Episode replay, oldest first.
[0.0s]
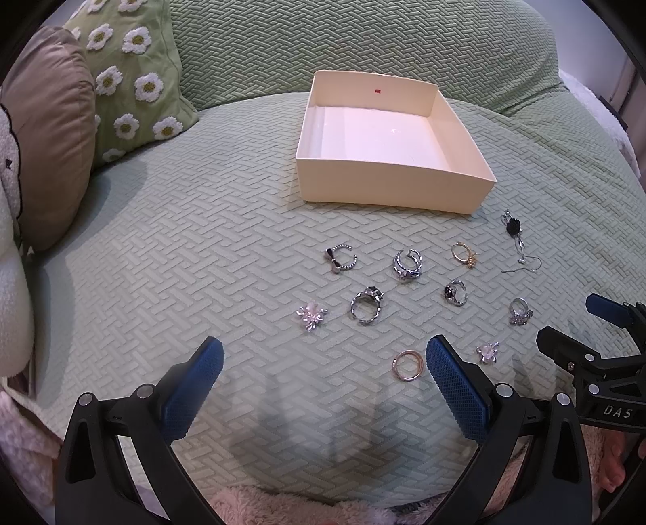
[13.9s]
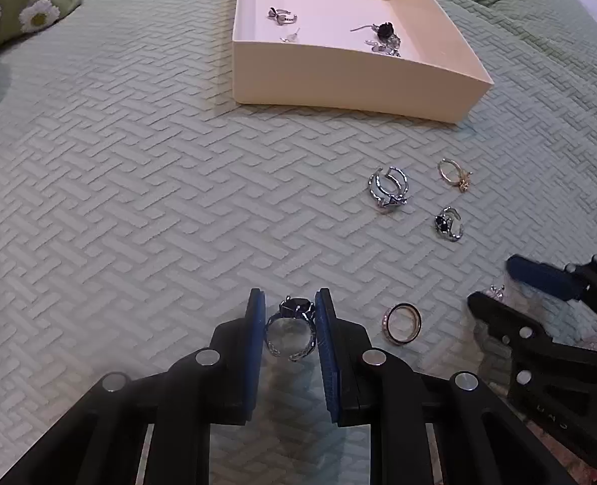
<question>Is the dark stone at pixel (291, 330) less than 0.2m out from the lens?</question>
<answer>Yep</answer>
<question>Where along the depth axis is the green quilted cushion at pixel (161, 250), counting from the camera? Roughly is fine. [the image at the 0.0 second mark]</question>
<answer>0.20m</answer>
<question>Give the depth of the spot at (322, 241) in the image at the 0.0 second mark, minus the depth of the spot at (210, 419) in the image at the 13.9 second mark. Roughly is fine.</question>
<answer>0.13m</answer>
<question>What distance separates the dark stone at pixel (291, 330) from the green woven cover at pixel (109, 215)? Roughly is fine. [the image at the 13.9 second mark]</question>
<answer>0.11m</answer>
